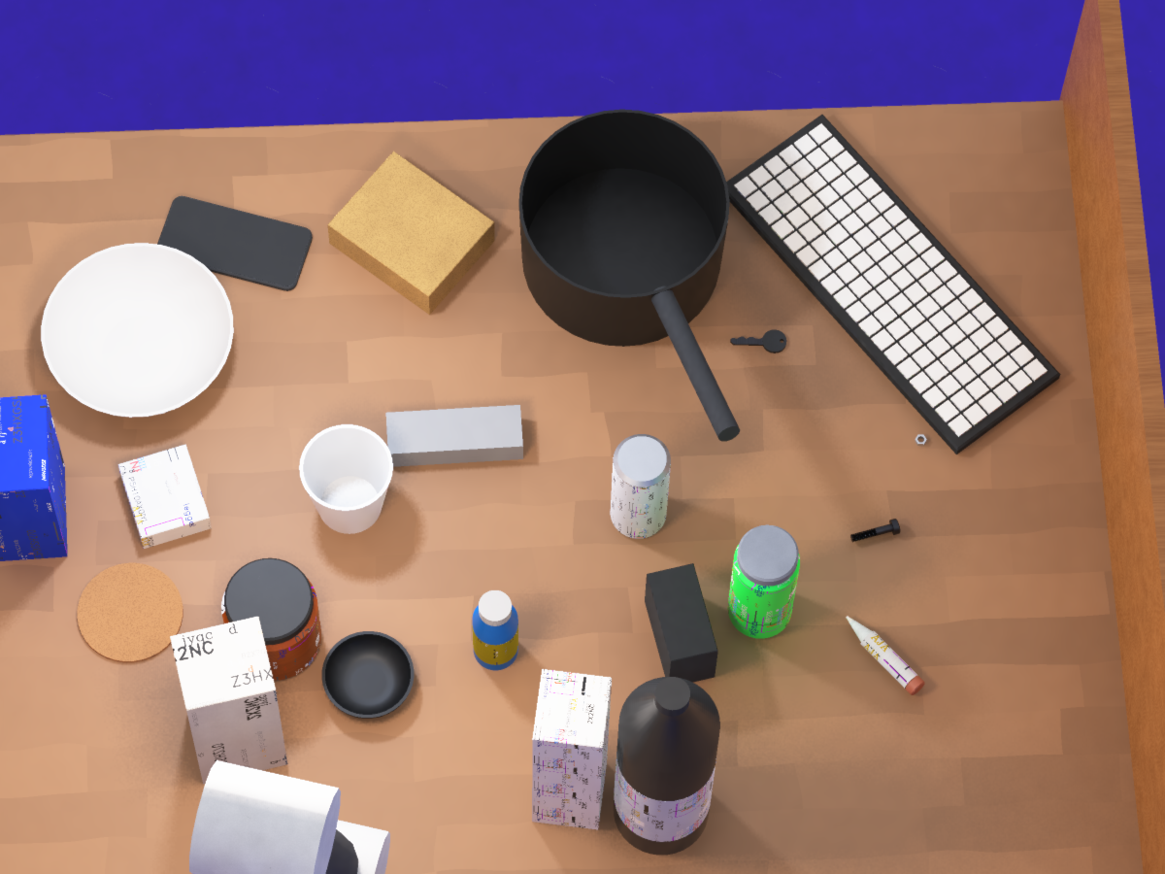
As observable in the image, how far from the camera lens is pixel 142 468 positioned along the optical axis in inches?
149.13

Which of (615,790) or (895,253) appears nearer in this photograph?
(615,790)

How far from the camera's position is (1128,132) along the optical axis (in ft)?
12.141

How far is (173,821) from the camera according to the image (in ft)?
12.070

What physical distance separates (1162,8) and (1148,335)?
54.62 inches

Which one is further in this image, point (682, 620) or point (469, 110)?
point (469, 110)

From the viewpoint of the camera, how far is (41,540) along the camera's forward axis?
3739mm

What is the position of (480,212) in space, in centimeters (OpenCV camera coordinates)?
(-9.9, -21.7, 388.6)

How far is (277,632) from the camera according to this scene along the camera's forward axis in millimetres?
3644

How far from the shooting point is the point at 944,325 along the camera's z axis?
3.872m

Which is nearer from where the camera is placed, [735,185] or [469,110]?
[735,185]

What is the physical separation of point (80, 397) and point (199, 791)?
395 mm

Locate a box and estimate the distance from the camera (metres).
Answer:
(164,496), 3.777 metres

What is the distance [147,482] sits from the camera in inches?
148.92

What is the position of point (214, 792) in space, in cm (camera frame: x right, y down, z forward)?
(-27.9, 27.0, 304.8)

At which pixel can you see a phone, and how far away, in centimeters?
(238, 242), 390.7 centimeters

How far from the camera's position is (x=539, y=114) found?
190.94 inches

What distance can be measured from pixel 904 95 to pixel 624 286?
106.4 centimetres

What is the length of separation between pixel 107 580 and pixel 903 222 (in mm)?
845
